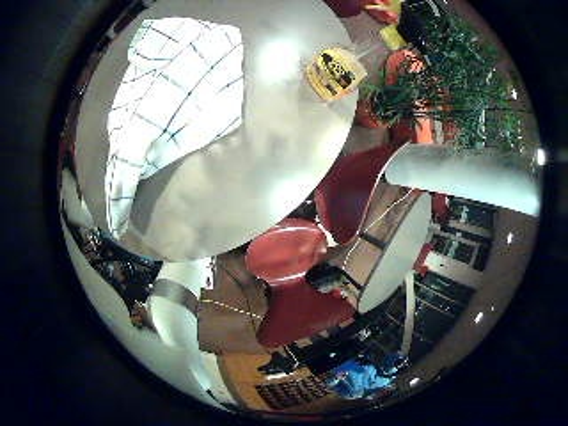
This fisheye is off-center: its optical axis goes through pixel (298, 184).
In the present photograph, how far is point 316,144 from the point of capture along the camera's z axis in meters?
0.266

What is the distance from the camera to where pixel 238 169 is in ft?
0.691

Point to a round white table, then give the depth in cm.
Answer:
(267,178), 23.3 cm

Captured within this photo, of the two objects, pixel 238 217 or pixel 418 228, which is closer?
pixel 238 217

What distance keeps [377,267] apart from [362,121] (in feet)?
3.812

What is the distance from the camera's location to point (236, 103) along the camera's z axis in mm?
173

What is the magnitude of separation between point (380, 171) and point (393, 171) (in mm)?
1280

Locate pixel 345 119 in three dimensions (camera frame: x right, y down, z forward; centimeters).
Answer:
(10.0, -13.5, 29.1)

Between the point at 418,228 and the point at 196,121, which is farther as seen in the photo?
the point at 418,228

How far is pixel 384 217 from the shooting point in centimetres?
206.7

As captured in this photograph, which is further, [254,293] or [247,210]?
[254,293]

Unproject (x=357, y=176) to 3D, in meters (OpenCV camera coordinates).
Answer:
(0.190, -0.003, 0.440)

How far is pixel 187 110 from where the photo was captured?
13.4cm

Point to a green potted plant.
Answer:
[462, 80]

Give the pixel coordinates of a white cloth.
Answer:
[178,98]

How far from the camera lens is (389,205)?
2051 millimetres

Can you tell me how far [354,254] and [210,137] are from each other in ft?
7.581

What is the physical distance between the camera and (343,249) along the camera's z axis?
1716mm

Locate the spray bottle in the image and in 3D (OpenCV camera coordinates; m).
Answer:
(336, 73), at (0.057, -0.174, 0.185)

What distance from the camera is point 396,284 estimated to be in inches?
29.98

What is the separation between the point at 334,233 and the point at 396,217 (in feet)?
8.731
